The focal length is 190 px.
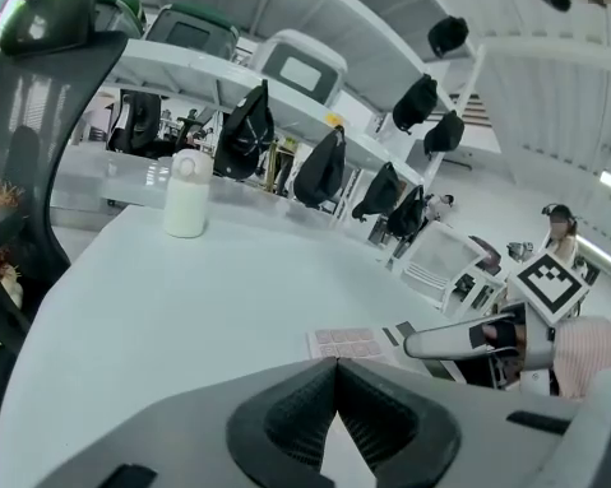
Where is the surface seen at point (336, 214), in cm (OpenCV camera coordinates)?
(23.2, -22.9, 147.3)

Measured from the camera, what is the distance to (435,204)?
3.857m

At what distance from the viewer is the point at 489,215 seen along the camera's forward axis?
2.974 meters

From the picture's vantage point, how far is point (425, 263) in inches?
41.31

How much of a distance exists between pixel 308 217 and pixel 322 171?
40.0cm

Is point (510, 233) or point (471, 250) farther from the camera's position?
point (510, 233)

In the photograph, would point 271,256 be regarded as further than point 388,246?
No

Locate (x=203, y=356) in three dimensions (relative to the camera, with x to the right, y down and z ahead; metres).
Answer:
(-0.087, 0.090, 0.137)

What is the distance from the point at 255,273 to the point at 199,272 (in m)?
0.080

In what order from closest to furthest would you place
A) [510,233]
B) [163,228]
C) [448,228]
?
1. [163,228]
2. [448,228]
3. [510,233]

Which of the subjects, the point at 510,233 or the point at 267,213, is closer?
the point at 267,213

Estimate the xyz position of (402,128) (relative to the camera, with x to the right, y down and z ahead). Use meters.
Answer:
(0.376, -0.485, 0.674)

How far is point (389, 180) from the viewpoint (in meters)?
0.667

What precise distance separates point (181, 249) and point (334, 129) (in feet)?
1.846

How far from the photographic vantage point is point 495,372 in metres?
0.114

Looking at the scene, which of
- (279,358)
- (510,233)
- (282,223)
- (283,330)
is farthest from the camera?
(510,233)

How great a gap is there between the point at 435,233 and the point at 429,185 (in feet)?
0.887

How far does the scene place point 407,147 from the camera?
3.967 feet

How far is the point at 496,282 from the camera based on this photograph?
3.684 ft

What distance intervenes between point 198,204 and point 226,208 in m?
0.285

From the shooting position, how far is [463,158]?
3359 millimetres

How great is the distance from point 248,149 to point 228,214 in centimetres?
18.2

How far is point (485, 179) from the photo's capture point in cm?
305.8
